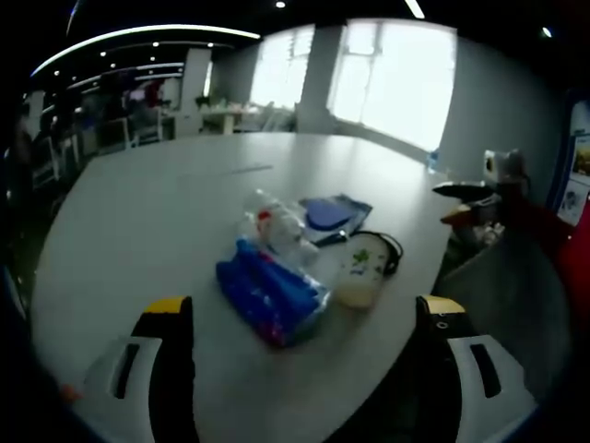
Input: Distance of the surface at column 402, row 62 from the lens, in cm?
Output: Somewhere near 166 cm.
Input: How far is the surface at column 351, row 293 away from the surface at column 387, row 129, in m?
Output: It comes to 2.50 m.
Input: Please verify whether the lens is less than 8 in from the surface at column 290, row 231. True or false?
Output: False.
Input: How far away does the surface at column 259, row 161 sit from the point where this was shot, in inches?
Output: The surface at column 259, row 161 sits about 27 in away.
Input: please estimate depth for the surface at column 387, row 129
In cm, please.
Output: Maybe 216 cm.
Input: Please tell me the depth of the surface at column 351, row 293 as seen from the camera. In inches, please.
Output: It's about 9 in away.
